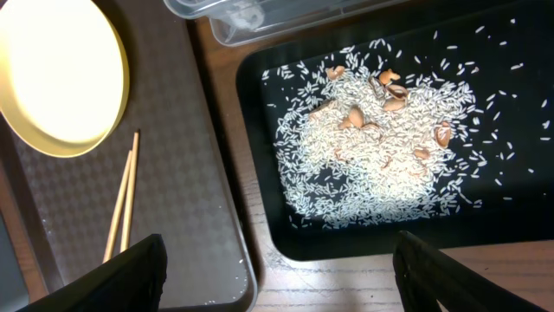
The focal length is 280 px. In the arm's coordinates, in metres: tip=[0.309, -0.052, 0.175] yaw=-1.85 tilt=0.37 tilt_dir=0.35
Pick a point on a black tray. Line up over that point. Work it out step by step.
Black tray: at (516, 220)
Spot straight below the gripper: (317, 167)
Gap right in the image ≈ 0.165 m
Gap up in the image ≈ -0.035 m
Image right, in the arm's axes = (cos(yaw), sin(yaw)) = (cos(-1.85), sin(-1.85)) = (-0.276, -0.961)
Image up, in the arm's axes = (-sin(yaw), cos(yaw)) = (0.961, -0.276)
Move = gap right · image right + gap up · image up = 0.165 · (-0.276, -0.961) + (-0.035) · (0.961, -0.276) = (-0.079, -0.149) m
New position = tip + move = (0.309, -0.052) + (-0.079, -0.149) = (0.230, -0.201) m
Distance to move = √((-0.079)² + (-0.149)²) = 0.169 m
Lined up already (within 0.02 m)? 0.169 ≥ 0.02, so no
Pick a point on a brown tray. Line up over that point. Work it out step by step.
Brown tray: at (64, 189)
Spot straight below the gripper: (317, 167)
Gap right in the image ≈ -0.317 m
Gap up in the image ≈ -0.045 m
Image right, in the arm's axes = (cos(yaw), sin(yaw)) = (cos(-1.85), sin(-1.85)) = (-0.276, -0.961)
Image up, in the arm's axes = (-sin(yaw), cos(yaw)) = (0.961, -0.276)
Move = gap right · image right + gap up · image up = -0.317 · (-0.276, -0.961) + (-0.045) · (0.961, -0.276) = (0.044, 0.317) m
New position = tip + move = (0.309, -0.052) + (0.044, 0.317) = (0.353, 0.265) m
Distance to move = √(0.044² + 0.317²) = 0.320 m
Lined up already (within 0.02 m)? 0.320 ≥ 0.02, so no
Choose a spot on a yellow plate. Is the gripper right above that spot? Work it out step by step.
Yellow plate: at (64, 66)
Spot straight below the gripper: (317, 167)
Gap right in the image ≈ -0.292 m
Gap up in the image ≈ 0.105 m
Image right, in the arm's axes = (cos(yaw), sin(yaw)) = (cos(-1.85), sin(-1.85)) = (-0.276, -0.961)
Image up, in the arm's axes = (-sin(yaw), cos(yaw)) = (0.961, -0.276)
Move = gap right · image right + gap up · image up = -0.292 · (-0.276, -0.961) + 0.105 · (0.961, -0.276) = (0.181, 0.252) m
New position = tip + move = (0.309, -0.052) + (0.181, 0.252) = (0.490, 0.200) m
Distance to move = √(0.181² + 0.252²) = 0.310 m
Lined up (within 0.02 m)? 0.310 ≥ 0.02, so no
